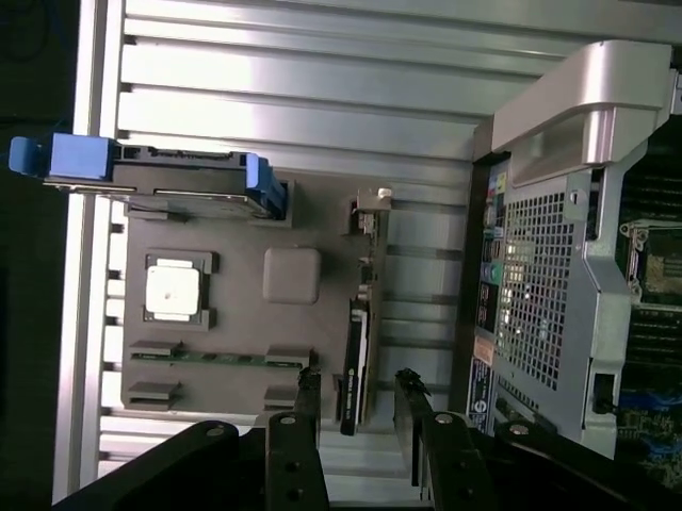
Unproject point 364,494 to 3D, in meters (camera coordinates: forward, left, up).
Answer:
(0.375, -0.022, -0.211)

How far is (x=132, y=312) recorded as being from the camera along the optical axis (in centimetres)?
35.1

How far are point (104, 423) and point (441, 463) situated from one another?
0.374 m

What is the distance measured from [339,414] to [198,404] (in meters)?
0.126

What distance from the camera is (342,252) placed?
0.360 m

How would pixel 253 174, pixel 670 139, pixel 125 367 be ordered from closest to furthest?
pixel 253 174
pixel 670 139
pixel 125 367

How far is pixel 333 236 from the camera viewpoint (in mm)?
359

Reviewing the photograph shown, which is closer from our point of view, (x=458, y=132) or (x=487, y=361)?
(x=487, y=361)

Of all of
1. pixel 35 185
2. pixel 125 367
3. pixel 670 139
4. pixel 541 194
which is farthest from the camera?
pixel 35 185

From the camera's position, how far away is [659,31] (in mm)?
364

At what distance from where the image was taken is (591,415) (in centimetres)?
20.2

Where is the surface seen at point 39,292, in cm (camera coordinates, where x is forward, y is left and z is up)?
(117.9, 85.3, -9.1)

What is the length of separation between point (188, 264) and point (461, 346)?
23.7 centimetres

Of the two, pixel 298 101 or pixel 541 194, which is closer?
pixel 541 194

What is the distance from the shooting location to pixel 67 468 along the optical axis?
0.361 metres

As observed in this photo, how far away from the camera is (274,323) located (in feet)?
1.180

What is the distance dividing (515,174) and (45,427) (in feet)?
4.689

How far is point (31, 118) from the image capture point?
3.781 feet

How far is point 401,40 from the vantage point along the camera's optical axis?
0.359 meters

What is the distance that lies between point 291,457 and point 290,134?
312 millimetres

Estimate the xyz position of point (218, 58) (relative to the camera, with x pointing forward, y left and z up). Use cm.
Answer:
(35.5, 10.3, 17.3)

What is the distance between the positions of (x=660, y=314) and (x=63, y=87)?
141.3cm

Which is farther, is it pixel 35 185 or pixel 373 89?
pixel 35 185
